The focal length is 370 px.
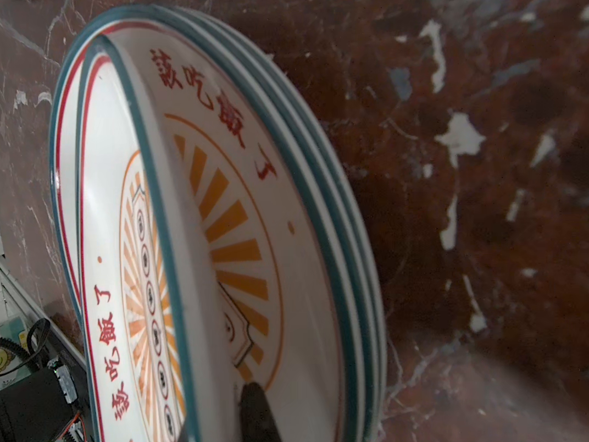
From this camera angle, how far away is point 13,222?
41.7cm

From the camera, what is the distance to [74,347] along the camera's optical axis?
0.357 m

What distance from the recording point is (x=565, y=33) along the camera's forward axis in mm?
86

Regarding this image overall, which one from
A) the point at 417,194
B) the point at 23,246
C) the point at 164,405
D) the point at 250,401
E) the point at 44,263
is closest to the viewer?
the point at 250,401

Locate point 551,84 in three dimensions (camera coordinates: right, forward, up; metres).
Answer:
(0.054, 0.090, 0.028)

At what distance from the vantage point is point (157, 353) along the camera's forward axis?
162 millimetres

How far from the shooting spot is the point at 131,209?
16.5cm

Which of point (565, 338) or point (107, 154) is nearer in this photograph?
point (565, 338)

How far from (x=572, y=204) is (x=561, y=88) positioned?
24mm

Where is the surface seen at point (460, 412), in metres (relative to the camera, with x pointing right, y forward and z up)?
(0.046, 0.124, -0.051)

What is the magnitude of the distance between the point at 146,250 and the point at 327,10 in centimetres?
11.5

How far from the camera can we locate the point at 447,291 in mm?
116

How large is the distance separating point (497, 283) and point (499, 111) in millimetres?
41

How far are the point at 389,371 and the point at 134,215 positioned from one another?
119mm

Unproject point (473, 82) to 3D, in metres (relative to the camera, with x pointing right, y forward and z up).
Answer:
(0.042, 0.098, 0.032)

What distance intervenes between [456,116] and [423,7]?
27 millimetres

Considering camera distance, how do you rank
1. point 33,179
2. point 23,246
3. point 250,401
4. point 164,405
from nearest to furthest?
point 250,401 → point 164,405 → point 33,179 → point 23,246

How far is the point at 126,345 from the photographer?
0.192 m

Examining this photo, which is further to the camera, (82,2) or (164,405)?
(82,2)

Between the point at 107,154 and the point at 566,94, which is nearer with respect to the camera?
the point at 566,94

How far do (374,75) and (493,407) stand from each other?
9.1cm

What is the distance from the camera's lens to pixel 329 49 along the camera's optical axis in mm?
116

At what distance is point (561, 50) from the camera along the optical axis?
0.287ft
